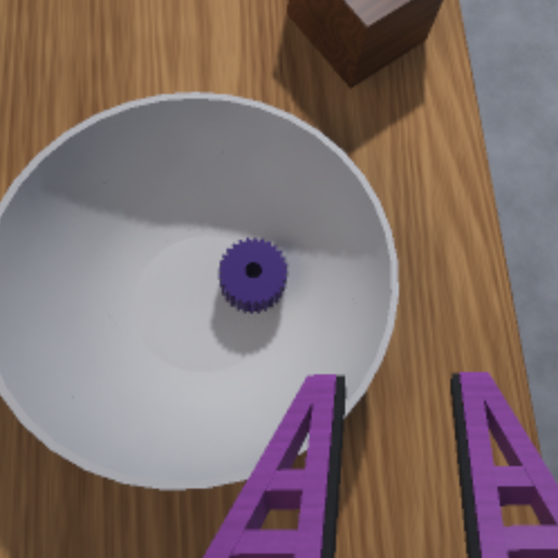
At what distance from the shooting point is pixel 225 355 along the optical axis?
1.094 feet

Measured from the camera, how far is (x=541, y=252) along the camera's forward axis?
995 millimetres

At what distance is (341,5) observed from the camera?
32.7 cm

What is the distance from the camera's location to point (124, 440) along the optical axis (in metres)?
0.296

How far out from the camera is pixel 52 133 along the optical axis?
0.362m

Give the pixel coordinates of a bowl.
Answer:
[146, 301]

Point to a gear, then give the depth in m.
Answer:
(252,263), 0.322 m
